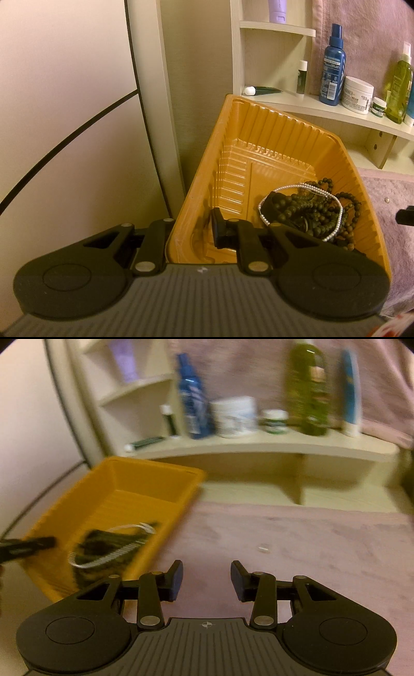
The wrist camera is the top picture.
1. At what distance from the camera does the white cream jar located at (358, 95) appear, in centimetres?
The white cream jar located at (358, 95) has a depth from the camera of 24.5 centimetres.
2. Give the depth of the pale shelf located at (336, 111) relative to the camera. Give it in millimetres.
The pale shelf located at (336, 111) sits 267 millimetres from the camera.
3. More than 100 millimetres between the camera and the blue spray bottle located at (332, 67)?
yep
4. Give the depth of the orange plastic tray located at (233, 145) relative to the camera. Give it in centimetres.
Looking through the camera, the orange plastic tray located at (233, 145) is about 29.6 centimetres away.
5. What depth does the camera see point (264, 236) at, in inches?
Along the camera's viewing axis, point (264, 236) is 3.3 inches out.
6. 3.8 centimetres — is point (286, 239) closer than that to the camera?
nope
